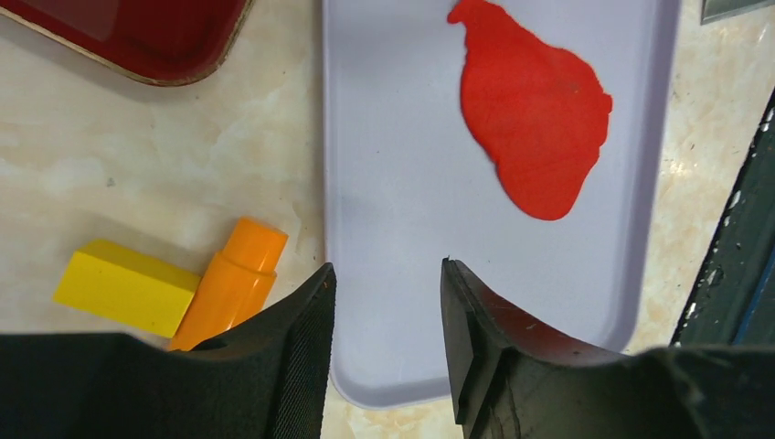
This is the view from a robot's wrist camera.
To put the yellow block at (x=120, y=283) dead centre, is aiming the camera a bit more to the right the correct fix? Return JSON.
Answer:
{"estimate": "no"}
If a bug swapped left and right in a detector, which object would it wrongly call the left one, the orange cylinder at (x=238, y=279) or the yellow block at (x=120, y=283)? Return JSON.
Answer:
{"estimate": "the orange cylinder"}
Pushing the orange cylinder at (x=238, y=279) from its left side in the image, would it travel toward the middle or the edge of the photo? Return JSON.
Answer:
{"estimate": "the middle"}
